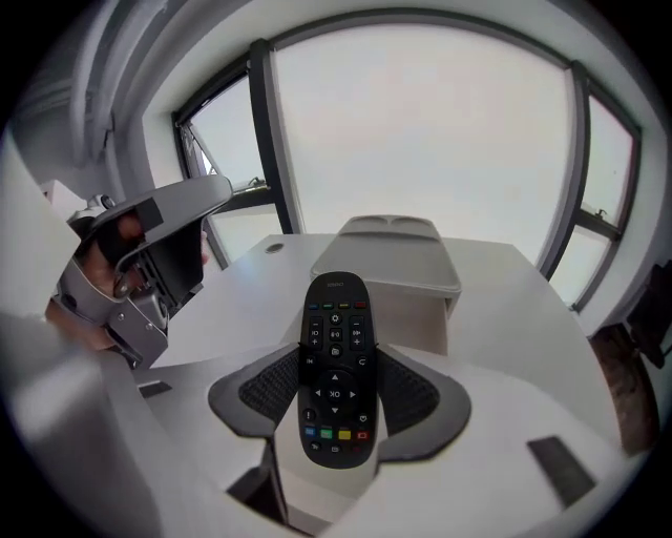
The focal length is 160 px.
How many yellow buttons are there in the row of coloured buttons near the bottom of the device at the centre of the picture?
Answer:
There is one yellow button in that row.
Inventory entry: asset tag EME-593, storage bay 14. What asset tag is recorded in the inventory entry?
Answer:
The recorded asset tag is EME-593.
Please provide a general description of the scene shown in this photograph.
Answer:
The photograph shows a bright indoor room with a white table set in front of large, dark-framed windows. A gripper in the foreground holds an object between its two jaws, while a second gripping device, held by a person's hand, is visible on the left. A pale box-like object stands on the table behind the foreground gripper.
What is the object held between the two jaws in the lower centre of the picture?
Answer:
A black remote control.
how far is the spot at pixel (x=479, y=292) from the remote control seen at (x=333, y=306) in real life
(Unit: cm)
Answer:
32cm
